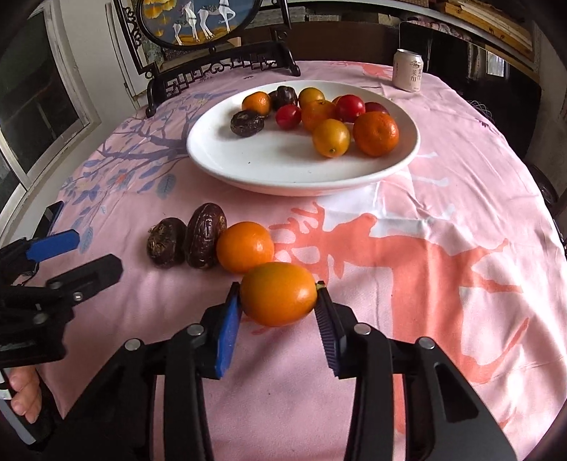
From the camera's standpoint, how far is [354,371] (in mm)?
64

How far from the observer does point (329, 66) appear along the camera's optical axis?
47.0 cm

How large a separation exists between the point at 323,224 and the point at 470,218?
0.142 meters

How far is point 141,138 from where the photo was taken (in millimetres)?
343

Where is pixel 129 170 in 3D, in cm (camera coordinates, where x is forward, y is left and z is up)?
(26.9, 23.4, 9.2)

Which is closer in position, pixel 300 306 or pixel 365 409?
pixel 365 409

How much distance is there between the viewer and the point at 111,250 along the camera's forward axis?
0.179 metres

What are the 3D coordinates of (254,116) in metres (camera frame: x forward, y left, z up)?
(0.232, 0.034, 0.133)

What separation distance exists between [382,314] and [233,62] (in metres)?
0.606

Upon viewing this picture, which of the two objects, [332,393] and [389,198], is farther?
[389,198]

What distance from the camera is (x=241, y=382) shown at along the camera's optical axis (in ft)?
0.350

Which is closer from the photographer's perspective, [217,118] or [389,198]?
[389,198]

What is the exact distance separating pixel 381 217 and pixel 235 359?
147 millimetres

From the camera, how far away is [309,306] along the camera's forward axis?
10.4 cm

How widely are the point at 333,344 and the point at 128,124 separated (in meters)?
0.629

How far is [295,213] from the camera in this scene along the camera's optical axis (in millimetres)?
176

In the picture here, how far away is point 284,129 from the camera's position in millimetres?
247
